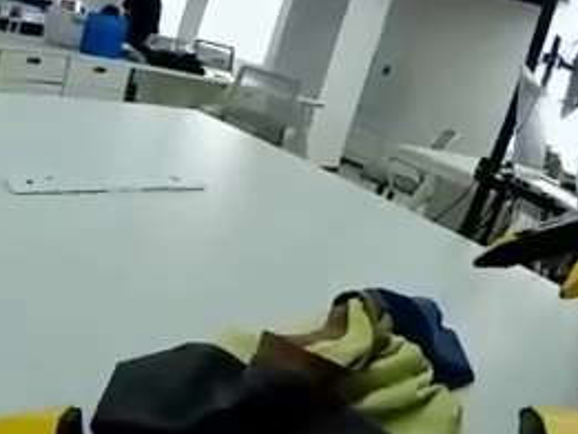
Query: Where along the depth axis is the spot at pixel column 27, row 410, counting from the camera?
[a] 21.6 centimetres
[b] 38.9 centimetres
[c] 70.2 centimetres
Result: a
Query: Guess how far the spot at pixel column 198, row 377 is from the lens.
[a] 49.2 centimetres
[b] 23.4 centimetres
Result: b
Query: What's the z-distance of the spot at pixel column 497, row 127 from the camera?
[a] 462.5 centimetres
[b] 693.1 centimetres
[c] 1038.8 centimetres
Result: a
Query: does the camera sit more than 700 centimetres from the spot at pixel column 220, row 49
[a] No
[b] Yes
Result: a
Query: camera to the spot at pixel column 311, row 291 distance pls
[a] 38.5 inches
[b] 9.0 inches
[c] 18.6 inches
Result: c
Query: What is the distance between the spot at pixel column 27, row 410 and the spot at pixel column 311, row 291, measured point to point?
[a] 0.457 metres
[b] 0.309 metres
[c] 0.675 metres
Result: b
